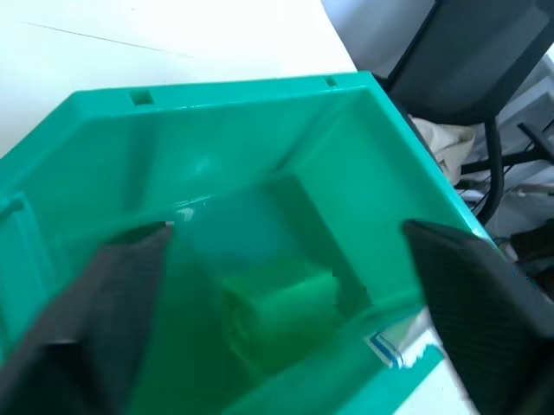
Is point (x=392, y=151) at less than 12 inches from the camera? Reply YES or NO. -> YES.
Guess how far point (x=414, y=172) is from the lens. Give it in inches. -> 7.8 inches.
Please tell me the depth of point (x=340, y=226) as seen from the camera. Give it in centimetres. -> 25.0 centimetres.
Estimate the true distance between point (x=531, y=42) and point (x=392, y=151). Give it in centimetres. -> 90.6 centimetres.
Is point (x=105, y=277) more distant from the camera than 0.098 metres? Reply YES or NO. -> NO.
